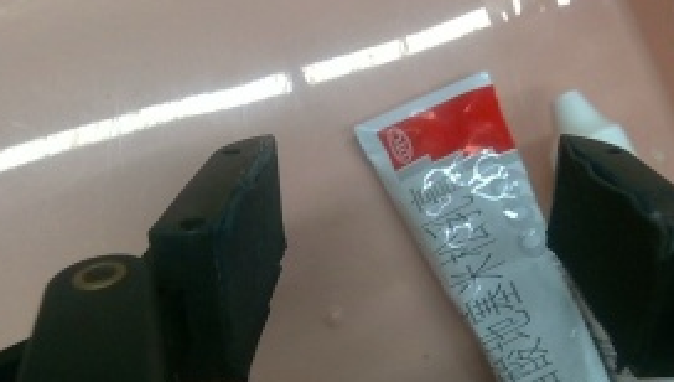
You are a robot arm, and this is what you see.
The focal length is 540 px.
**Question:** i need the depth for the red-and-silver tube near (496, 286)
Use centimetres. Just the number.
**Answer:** 11.0

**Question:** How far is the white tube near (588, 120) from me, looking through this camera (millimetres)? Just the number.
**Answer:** 98

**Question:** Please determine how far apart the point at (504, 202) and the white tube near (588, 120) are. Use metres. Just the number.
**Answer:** 0.025

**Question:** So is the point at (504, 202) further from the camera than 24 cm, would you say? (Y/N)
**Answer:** N

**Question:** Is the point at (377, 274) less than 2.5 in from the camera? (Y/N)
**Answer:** N

